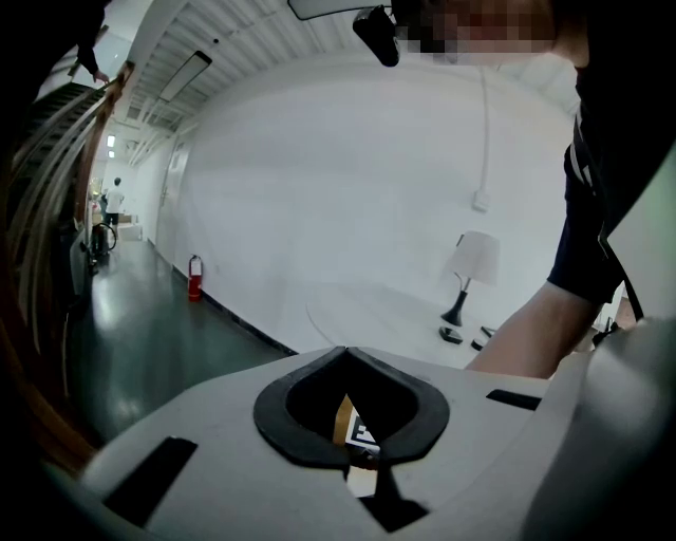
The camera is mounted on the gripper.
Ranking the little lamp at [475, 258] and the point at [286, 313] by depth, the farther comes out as the point at [286, 313].
